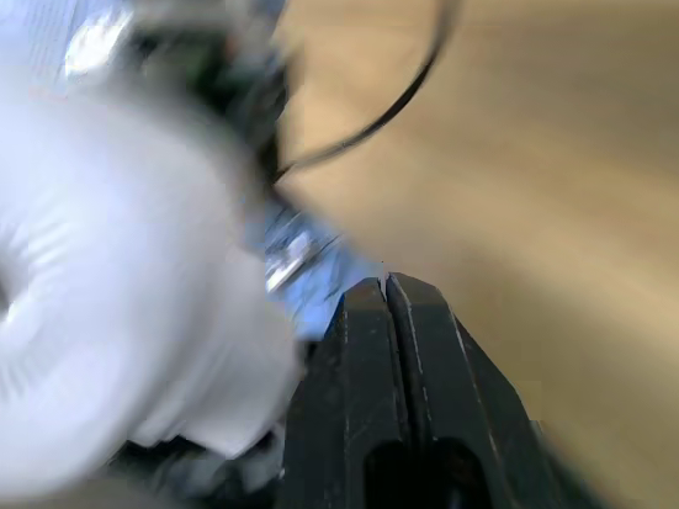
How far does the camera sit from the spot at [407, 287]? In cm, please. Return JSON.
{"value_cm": 8.1}
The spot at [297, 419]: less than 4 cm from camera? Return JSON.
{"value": false}
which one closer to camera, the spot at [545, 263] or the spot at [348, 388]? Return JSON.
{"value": "spot at [348, 388]"}
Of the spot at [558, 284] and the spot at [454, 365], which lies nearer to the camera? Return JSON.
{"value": "spot at [454, 365]"}
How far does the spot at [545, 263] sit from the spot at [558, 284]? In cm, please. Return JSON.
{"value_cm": 1.5}
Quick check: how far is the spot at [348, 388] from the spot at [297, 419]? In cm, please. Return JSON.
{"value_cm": 0.7}
